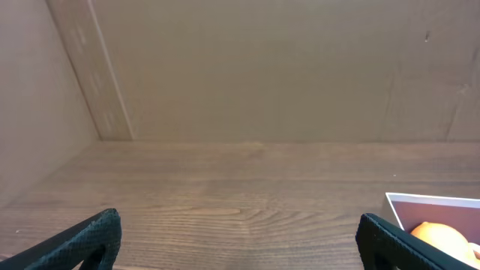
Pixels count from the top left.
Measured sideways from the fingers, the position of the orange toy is 226 millimetres to the right.
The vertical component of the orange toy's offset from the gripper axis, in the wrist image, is 150 millimetres down.
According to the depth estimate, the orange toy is 276 millimetres from the camera.
